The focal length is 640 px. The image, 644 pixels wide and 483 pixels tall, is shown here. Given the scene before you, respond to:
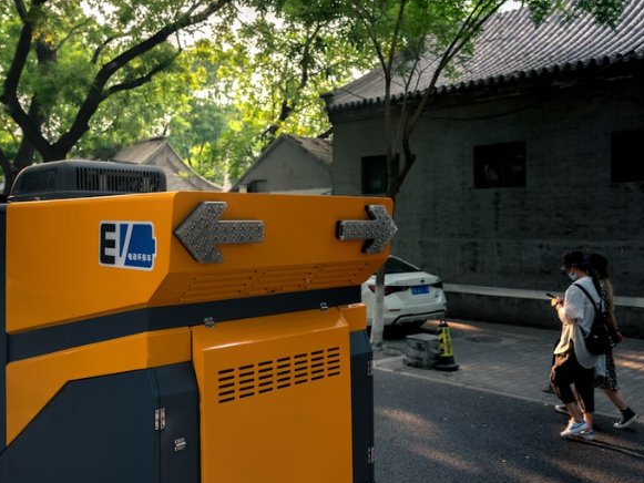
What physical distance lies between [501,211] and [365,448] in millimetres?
10937

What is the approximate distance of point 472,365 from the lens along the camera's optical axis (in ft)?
32.3

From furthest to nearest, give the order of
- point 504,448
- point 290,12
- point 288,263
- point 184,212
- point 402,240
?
point 402,240
point 290,12
point 504,448
point 288,263
point 184,212

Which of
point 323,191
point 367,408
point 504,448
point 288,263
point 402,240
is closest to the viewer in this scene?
point 288,263

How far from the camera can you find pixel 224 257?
2.65 meters

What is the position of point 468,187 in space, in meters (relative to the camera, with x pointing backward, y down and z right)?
(-14.22, -1.20, 3.27)

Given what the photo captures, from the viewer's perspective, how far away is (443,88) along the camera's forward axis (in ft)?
45.6

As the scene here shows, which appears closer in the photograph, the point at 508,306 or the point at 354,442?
the point at 354,442

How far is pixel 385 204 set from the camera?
3526mm

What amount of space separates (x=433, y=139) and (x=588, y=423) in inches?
369

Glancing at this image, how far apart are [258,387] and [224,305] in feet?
1.35

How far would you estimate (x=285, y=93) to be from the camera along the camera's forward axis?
2314cm

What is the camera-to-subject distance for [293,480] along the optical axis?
10.1ft

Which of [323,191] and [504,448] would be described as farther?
[323,191]

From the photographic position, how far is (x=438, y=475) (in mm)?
5551

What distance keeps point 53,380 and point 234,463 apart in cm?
94

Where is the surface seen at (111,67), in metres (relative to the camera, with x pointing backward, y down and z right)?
(-18.27, -4.97, -6.00)

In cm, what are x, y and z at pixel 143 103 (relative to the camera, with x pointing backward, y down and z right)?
(-2693, -580, -749)

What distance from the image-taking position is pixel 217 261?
2597mm

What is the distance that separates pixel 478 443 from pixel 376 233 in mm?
3894

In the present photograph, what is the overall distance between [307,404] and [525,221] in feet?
36.3

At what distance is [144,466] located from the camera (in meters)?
2.61

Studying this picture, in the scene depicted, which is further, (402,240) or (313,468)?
(402,240)
